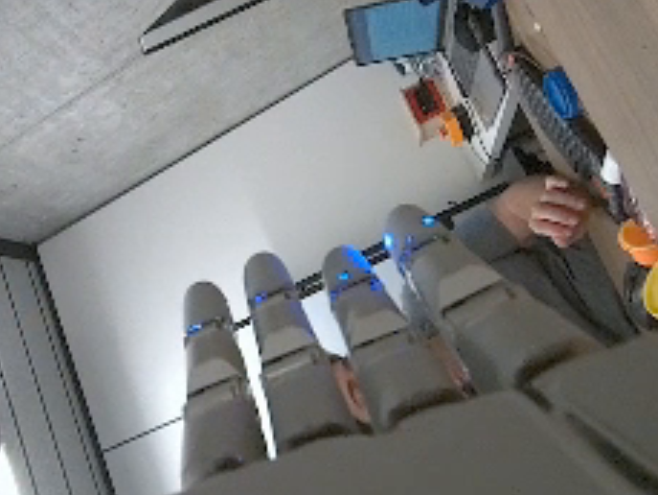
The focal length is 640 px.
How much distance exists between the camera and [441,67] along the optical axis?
198.4cm

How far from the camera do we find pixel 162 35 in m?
0.80

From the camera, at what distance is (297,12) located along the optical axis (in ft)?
6.44

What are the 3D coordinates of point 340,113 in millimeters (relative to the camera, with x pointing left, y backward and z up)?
(-11, -2437, 444)

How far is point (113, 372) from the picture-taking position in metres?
2.41

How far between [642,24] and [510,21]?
2.475 ft

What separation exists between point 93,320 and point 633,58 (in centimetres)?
228.5

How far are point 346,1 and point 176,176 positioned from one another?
85.2 centimetres

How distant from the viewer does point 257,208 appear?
2424 mm

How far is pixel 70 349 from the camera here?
2.41m

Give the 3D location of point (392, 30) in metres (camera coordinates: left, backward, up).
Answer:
(-0.123, -1.616, 0.466)

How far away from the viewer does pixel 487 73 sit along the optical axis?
151.1cm

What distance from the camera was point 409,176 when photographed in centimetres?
241.9

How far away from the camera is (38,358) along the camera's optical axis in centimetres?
218.1

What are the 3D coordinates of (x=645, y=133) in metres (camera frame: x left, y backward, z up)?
(-0.197, -0.499, 0.067)
